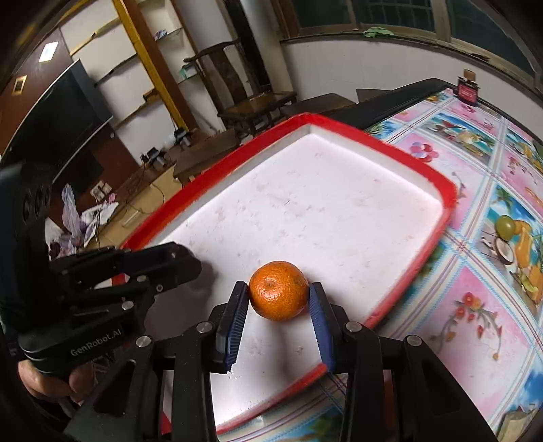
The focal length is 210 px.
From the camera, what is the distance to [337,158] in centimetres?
21.5

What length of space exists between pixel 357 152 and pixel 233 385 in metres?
0.25

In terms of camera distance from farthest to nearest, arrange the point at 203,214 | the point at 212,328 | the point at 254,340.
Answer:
the point at 203,214
the point at 254,340
the point at 212,328

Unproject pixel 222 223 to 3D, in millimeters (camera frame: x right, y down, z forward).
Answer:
(-54, -10, 201)

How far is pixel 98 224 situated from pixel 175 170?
3.217 ft

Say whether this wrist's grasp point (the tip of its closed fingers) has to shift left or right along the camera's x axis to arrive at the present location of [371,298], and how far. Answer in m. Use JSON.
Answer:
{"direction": "right", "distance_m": 0.065}

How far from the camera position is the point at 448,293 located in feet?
0.38

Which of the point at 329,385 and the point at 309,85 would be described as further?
the point at 309,85

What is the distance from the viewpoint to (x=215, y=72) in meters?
1.14

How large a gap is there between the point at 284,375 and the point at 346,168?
0.20 m

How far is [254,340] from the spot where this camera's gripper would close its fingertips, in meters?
0.04

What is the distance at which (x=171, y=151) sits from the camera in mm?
1497

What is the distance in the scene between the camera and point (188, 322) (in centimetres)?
15.0

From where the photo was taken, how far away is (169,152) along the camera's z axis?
150.2cm

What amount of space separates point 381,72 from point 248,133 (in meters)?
1.03

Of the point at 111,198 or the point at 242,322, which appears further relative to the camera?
the point at 111,198

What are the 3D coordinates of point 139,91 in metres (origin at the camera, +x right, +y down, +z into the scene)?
(-1.154, -1.192, 1.158)

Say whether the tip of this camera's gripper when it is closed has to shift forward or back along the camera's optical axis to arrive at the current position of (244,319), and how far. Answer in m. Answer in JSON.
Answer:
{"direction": "back", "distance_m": 0.024}

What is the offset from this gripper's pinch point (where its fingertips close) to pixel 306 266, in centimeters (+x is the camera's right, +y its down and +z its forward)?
(2.1, -1.2, 2.5)

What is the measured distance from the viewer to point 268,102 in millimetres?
1181

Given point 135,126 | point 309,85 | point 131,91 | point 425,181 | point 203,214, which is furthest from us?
point 309,85

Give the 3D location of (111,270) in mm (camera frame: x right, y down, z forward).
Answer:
(-136, 30, 130)

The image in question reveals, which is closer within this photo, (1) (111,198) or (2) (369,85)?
(2) (369,85)

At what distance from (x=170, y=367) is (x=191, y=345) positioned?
0.59 inches

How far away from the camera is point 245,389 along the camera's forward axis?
112 millimetres

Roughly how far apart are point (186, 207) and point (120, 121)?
182.9 centimetres

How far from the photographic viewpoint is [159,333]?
15.0 cm
